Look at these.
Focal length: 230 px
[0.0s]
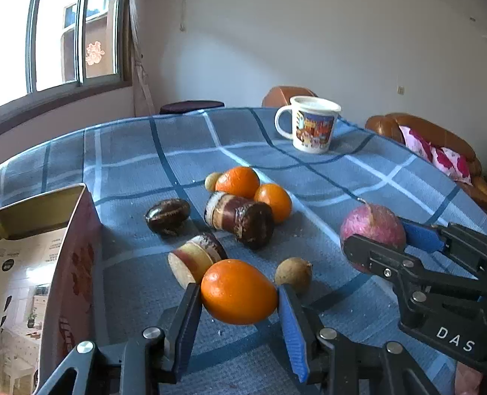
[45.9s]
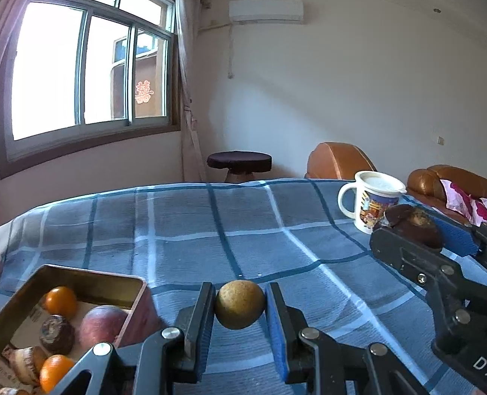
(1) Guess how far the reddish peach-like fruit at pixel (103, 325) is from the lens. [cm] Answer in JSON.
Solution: {"answer_cm": 12.1}
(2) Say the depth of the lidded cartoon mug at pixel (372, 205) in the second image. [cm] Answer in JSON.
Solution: {"answer_cm": 35.2}
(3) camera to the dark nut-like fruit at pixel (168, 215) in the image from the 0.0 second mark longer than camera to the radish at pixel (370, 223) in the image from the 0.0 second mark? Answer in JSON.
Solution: {"answer": true}
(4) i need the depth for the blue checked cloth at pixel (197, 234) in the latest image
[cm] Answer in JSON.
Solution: {"answer_cm": 33.3}
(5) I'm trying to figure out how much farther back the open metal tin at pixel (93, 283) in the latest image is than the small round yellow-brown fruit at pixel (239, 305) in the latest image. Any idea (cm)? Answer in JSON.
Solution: {"answer_cm": 8.3}
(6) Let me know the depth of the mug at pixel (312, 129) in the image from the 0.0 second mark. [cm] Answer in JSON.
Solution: {"answer_cm": 39.7}
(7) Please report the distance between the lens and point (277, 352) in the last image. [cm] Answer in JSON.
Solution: {"answer_cm": 7.2}
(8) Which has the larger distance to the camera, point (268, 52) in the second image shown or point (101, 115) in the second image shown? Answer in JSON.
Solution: {"answer": "point (268, 52) in the second image shown"}
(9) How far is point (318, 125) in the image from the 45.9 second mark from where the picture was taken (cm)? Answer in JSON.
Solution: {"answer_cm": 231.9}
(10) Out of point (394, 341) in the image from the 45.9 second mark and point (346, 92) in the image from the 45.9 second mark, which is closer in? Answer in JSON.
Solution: {"answer": "point (394, 341) in the image from the 45.9 second mark"}
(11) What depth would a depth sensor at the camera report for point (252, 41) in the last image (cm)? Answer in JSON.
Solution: {"answer_cm": 214.6}
